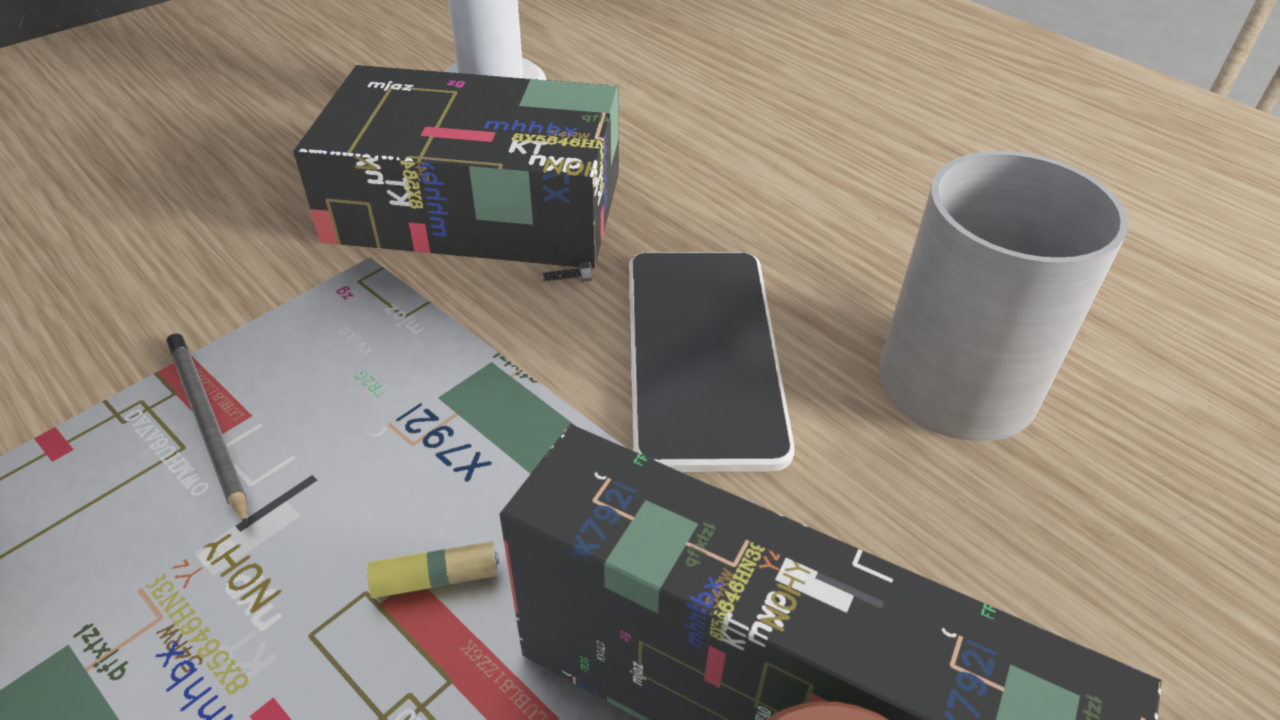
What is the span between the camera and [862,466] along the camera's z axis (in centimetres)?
41.3

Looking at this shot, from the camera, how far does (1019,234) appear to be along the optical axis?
426 millimetres

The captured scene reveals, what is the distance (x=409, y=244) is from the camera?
0.513 meters

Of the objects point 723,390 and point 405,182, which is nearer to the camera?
point 723,390

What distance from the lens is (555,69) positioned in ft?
2.207

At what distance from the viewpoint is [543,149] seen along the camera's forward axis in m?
0.481

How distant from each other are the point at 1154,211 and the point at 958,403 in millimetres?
254

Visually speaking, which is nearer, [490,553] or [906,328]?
[490,553]

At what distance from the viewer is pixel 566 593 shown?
0.290 metres

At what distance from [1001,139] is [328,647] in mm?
524

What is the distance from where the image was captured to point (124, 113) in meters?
0.618

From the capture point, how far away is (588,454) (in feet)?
0.963

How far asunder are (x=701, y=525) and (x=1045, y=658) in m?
0.102

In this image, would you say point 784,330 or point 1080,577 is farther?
point 784,330

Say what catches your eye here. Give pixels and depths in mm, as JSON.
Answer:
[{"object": "pen", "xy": [208, 426], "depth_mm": 412}, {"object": "bolt", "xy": [570, 273], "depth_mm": 497}]

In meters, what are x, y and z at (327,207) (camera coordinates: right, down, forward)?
(-0.174, -0.085, 0.501)

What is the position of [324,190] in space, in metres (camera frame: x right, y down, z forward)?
(-0.173, -0.093, 0.493)

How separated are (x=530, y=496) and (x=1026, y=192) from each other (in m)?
0.275
